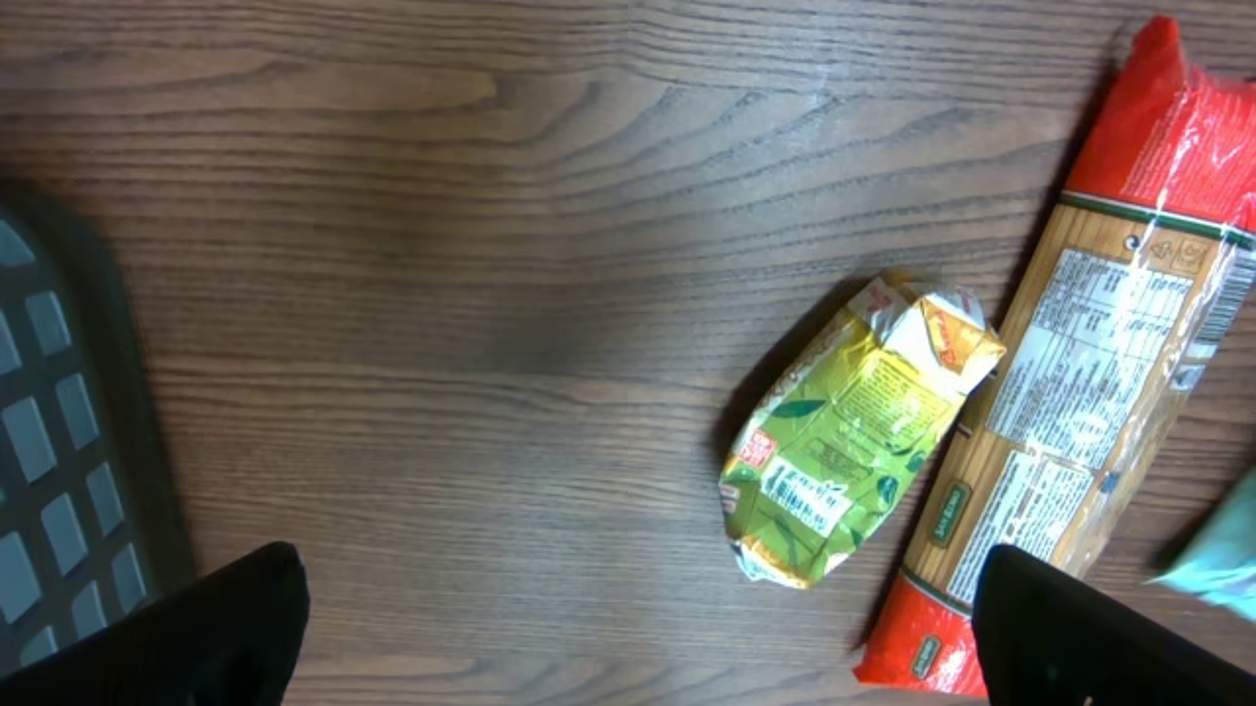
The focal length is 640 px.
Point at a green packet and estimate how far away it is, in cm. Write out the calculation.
Location: (852, 418)
Edges: (742, 567), (951, 289)
Apparent size = √((951 − 742)² + (567 − 289)²) = 348 px
Real size ≈ 13.6 cm
Distance = focal length × real size ÷ apparent size = 640 × 13.6 ÷ 348 = 25.0 cm
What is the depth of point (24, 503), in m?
0.205
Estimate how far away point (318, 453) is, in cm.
29.9
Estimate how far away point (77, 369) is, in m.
0.233
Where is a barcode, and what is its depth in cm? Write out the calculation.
Location: (813, 501)
Edges: (771, 468), (840, 516)
Apparent size = √((840 − 771)² + (516 − 468)²) = 84 px
Real size ≈ 3.5 cm
Distance = focal length × real size ÷ apparent size = 640 × 3.5 ÷ 84 = 26.7 cm
